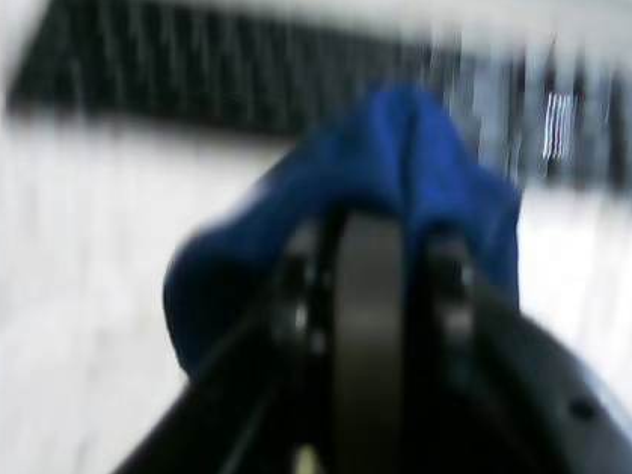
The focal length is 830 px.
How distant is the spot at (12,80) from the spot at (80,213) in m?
0.098m
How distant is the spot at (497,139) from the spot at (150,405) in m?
0.256m
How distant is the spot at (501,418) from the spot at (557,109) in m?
0.471m
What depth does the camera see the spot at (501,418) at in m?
0.082m
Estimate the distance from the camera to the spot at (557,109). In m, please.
0.522m
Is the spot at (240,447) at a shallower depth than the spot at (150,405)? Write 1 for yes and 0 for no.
1
